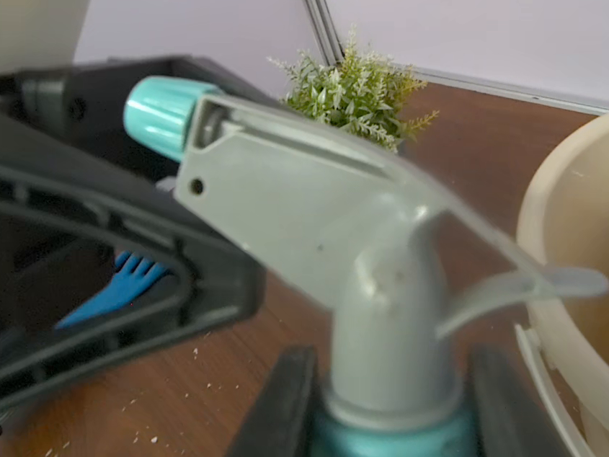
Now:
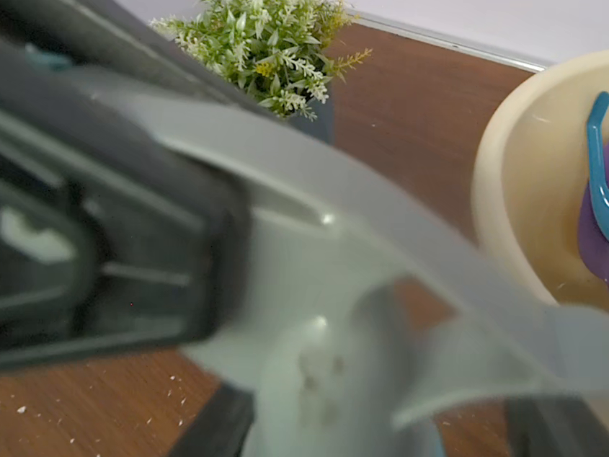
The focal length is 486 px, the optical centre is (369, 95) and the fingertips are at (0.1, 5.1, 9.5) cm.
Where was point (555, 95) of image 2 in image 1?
[607, 143]
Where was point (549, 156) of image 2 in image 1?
out of view
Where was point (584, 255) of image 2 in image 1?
out of view
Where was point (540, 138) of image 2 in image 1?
[594, 188]
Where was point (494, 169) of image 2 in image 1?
[539, 210]
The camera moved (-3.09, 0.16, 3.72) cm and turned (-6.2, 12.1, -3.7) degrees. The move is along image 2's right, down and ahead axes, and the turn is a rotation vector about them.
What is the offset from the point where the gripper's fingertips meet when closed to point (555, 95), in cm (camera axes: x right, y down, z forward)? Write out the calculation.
In image 1: (607, 143)
Lens distortion: small
Corrected for the turn = (607, 143) rotated by (6.2, -12.1, 3.7) degrees = (488, 99)
Shift in x = 488 − 555 = -67 px
Pixels from centre = 488 − 369 = 119 px
Depth = (focal length × move right − pixels from centre × move ahead) / shift = (486 × (-3.09) − 119 × 3.72) / (-67) = (-1501.74 − 442.68) / (-67) = -1944.42 / (-67) = 29.0 cm
Right of the camera = (x − centre x) × depth / focal length = (555 − 369) × 29.0 / 486 = 11.1 cm
Down from the camera = (y − centre y) × depth / focal length = (95 − 95) × 29.0 / 486 = 0.0 cm
Offset = (right, down, depth) − fingertips = (11.1, 0.0, 29.0) − (0.1, 5.1, 9.5) = (11.0, -5.1, 19.5) cm
Would the fingertips close on that exact spot? no
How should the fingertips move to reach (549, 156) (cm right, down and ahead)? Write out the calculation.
In image 1: out of view, so can't triangulate
Depth ≈ 30.5 cm
Right of the camera ≈ 11.3 cm
Down from the camera ≈ 3.5 cm
Offset = (right, down, depth) − fingertips = (11.3, 3.5, 30.5) − (0.1, 5.1, 9.5) = (11.2, -1.6, 21.0) cm
Would the fingertips close on that exact spot? no
